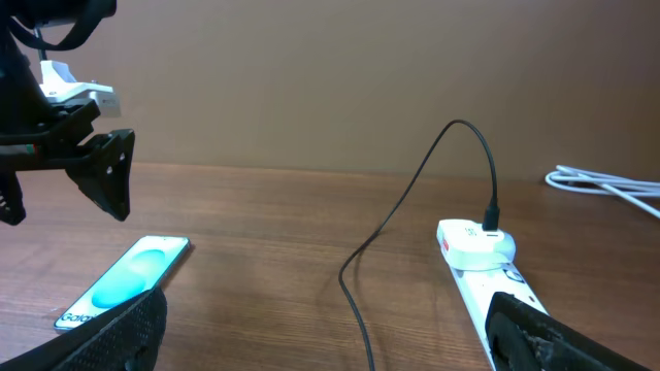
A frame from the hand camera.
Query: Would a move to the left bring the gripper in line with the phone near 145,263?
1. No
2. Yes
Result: 2.
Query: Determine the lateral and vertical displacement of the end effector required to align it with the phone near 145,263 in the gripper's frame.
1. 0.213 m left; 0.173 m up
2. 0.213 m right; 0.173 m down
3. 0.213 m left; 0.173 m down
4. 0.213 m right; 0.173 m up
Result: 3.
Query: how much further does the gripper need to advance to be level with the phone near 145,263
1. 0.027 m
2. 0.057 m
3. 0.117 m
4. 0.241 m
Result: 4.
